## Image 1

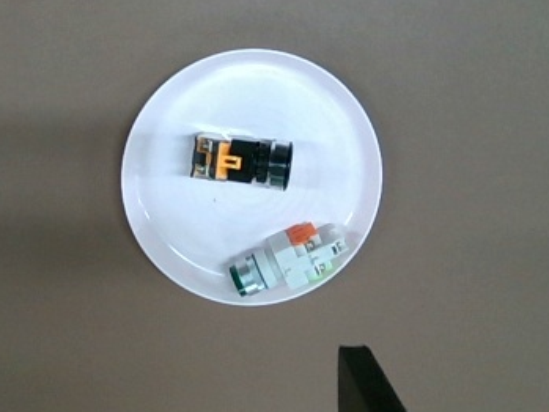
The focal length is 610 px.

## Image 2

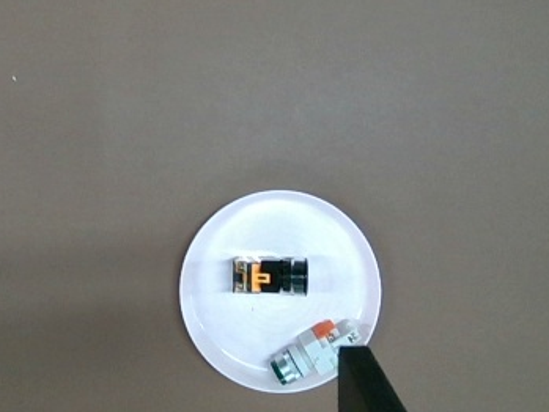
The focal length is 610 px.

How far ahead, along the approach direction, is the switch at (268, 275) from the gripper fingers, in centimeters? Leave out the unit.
36.7

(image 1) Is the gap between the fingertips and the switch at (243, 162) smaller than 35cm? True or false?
true

